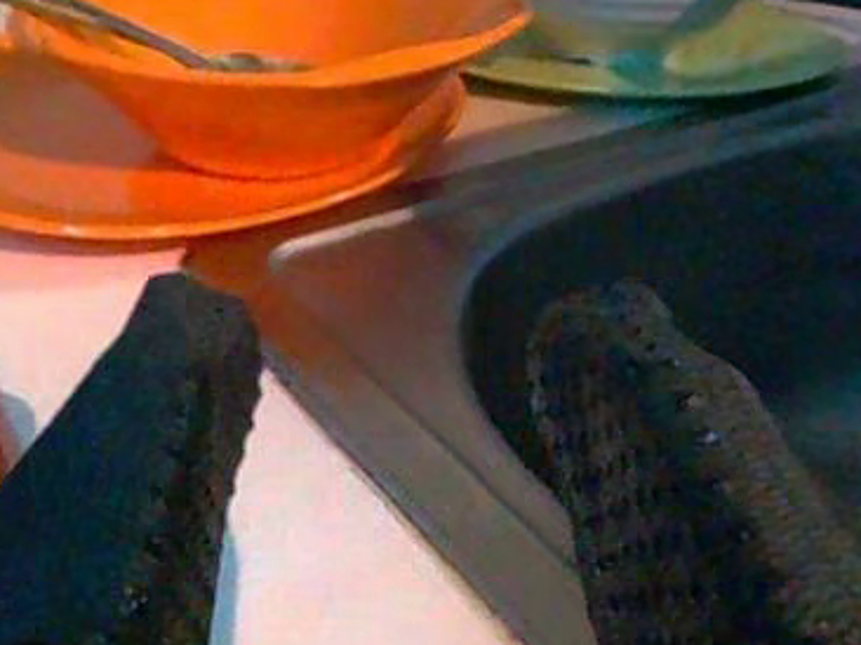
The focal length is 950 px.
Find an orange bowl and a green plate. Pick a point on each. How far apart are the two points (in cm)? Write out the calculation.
Orange bowl: at (386, 17), depth ~ 40.7 cm
Green plate: at (763, 48), depth ~ 46.0 cm
Gap in the image plane ~ 18.8 cm
Depth gap = 46.0 - 40.7 = 5.3 cm
Straight-line distance = sqrt(gap in the image plane**2 + depth gap**2) = sqrt(18.8**2 + 5.3**2) = 19.5 cm
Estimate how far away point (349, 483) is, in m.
0.218
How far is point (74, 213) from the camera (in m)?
0.308
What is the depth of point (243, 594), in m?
0.190
